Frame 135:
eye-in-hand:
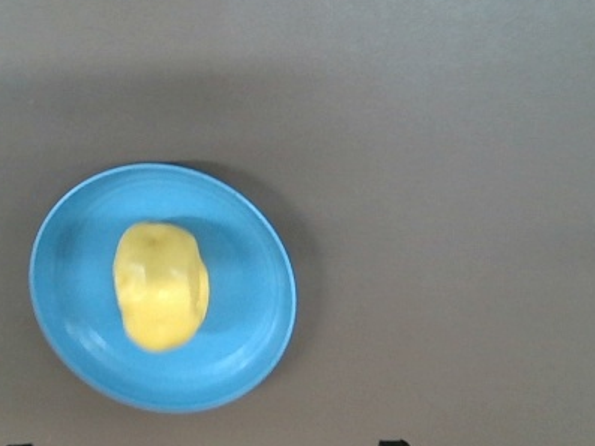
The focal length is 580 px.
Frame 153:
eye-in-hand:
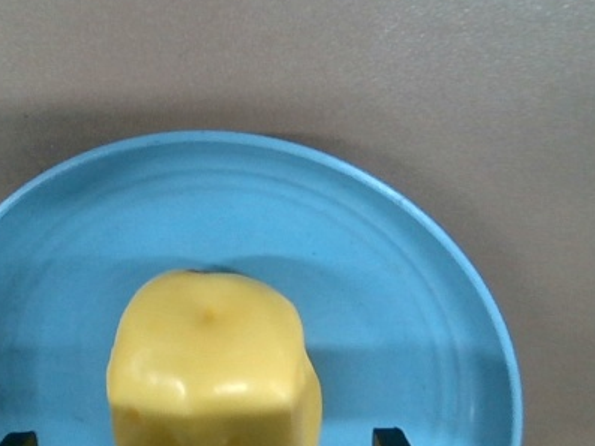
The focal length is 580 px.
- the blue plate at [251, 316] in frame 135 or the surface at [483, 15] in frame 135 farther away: the blue plate at [251, 316] in frame 135
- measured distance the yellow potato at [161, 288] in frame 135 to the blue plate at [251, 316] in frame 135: 80mm
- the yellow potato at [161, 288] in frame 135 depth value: 385mm
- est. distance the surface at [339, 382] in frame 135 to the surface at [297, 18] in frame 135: 272mm
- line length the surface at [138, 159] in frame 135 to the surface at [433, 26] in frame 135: 216mm
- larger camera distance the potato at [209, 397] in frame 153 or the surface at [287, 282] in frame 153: the surface at [287, 282] in frame 153
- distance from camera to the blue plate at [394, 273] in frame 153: 192mm
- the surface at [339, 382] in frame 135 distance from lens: 459mm
